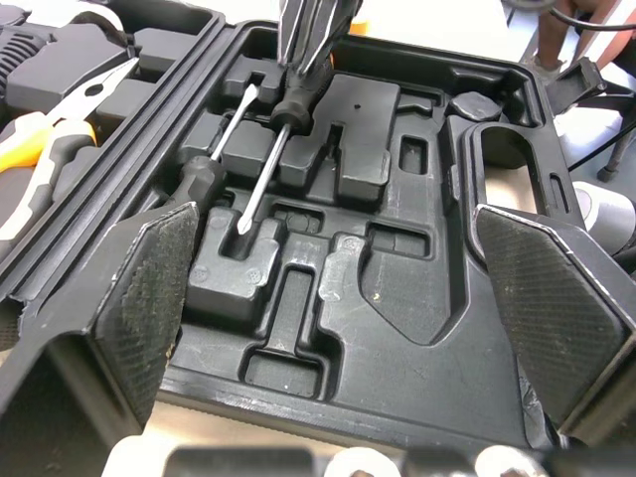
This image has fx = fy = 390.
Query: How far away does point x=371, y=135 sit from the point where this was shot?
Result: Around 19.8 cm.
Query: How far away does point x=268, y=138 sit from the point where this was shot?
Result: Around 18.7 cm.
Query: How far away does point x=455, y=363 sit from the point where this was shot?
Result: Around 12.8 cm.
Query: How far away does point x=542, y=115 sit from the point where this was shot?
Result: Around 21.2 cm.
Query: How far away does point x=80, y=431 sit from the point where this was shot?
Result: Around 5.9 cm.
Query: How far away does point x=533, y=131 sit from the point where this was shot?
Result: Around 20.0 cm.
